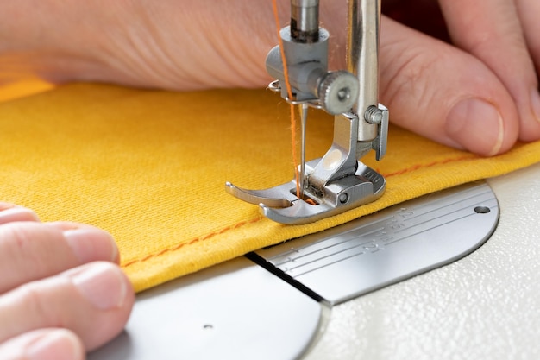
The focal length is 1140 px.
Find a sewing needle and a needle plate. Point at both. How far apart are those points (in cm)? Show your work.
Sewing needle: at (303, 148), depth ≈ 23.5 cm
Needle plate: at (387, 244), depth ≈ 23.4 cm
Difference across the image ≈ 2.6 cm
Depth difference = 23.5 - 23.4 = 0.1 cm
Distance = √(difference across the image² + depth difference²) = √(2.6² + 0.1²) = 2.6 cm
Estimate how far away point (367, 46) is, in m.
0.237
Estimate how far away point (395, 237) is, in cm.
23.6
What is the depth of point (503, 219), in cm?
24.5
